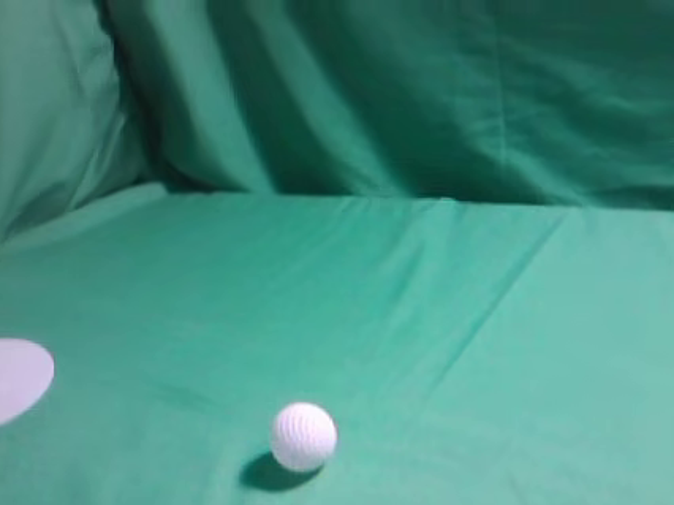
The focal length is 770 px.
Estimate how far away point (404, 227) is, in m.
0.742
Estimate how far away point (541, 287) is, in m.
0.598
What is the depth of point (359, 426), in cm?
49.7
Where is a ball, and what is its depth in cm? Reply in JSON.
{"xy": [304, 434], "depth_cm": 45.1}
